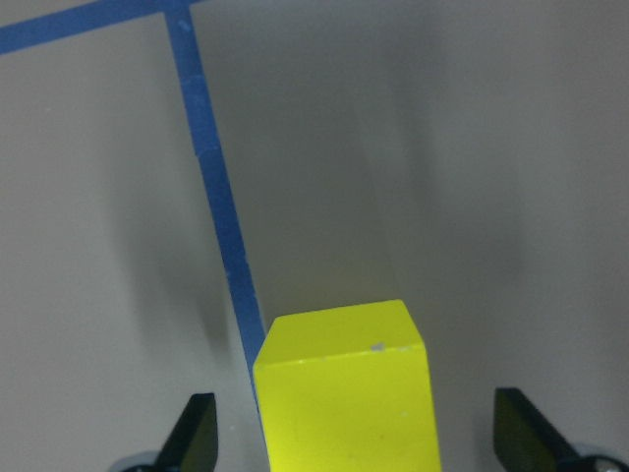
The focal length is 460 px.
Q: Say whether the yellow block at 343,394 sits closer to the lens than the spot at 87,33 does. Return a boolean.
A: true
Q: How far from the camera would you say the spot at 8,346 is?
A: 19.1 cm
Q: distance camera the spot at 486,44
A: 16.7 cm
Q: Report the depth value at the spot at 310,68.
A: 17.1 cm
Q: What is the distance between the camera and the spot at 600,207?
A: 17.2 cm
Q: How far into the scene is the spot at 167,247, counting from the camera?
A: 18.2 cm
